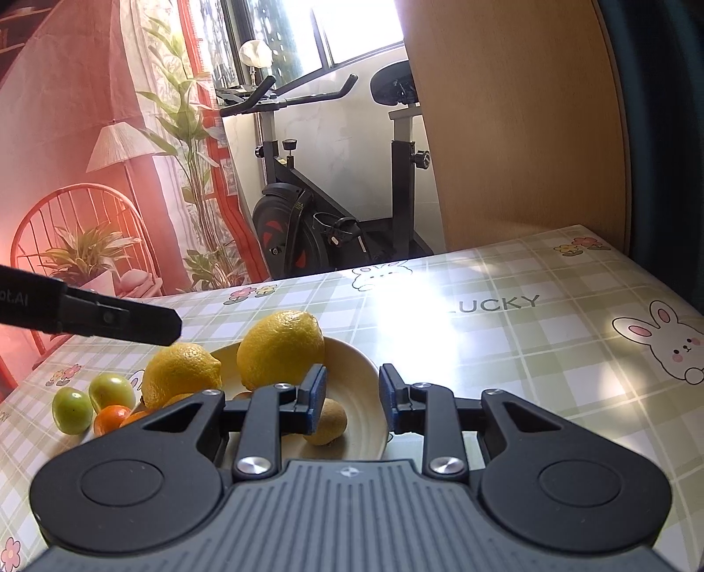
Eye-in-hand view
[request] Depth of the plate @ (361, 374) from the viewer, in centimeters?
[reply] roughly 19.3 cm
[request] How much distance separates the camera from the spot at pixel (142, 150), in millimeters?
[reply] roughly 728 mm
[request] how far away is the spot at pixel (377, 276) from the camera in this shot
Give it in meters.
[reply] roughly 0.377 m
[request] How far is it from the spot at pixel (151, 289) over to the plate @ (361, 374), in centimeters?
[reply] roughly 78.8 cm
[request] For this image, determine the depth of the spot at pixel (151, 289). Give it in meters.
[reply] roughly 0.767 m
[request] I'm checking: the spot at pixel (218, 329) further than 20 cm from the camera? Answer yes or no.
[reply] yes
